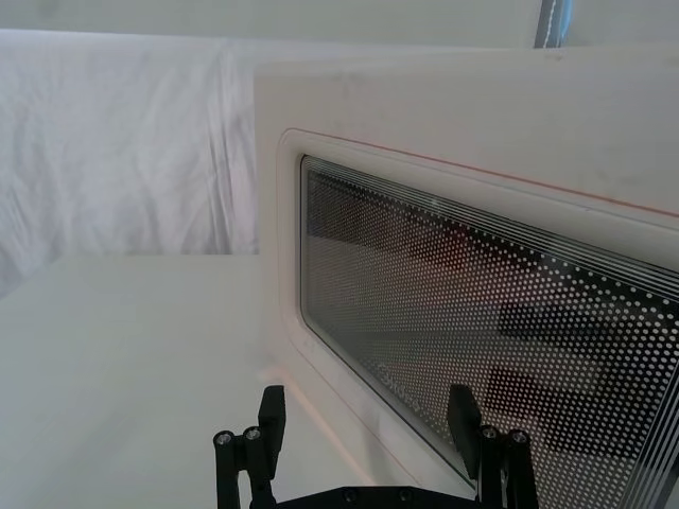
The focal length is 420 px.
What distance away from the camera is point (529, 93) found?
134 millimetres

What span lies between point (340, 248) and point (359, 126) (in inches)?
3.12

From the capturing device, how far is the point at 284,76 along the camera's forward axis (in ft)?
0.874

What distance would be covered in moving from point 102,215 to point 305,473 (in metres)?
0.549

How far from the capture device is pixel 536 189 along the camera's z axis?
13.9 centimetres

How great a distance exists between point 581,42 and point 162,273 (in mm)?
916

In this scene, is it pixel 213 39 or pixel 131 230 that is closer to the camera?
pixel 213 39

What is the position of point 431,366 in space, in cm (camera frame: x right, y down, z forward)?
(4.5, 5.7, 21.4)

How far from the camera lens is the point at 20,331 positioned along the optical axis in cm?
43.1

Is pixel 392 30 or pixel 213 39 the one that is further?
pixel 392 30

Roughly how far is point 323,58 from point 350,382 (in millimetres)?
498

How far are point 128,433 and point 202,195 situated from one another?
41.5cm

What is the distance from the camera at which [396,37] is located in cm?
83.2

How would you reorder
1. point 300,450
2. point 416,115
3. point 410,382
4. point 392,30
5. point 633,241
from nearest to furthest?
1. point 633,241
2. point 416,115
3. point 410,382
4. point 300,450
5. point 392,30

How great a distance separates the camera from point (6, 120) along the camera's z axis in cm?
59.7

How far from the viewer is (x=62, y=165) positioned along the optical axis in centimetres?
62.3

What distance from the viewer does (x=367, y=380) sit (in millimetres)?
265

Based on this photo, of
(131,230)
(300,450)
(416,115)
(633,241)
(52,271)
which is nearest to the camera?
(633,241)

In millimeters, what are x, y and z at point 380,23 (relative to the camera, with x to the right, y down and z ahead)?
(75, -458, 824)

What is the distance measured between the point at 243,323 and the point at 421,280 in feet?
0.972

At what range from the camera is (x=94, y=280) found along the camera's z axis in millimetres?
540

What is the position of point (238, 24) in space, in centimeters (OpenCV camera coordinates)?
(-20.3, -44.9, 81.1)

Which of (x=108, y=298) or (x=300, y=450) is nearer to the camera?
(x=300, y=450)
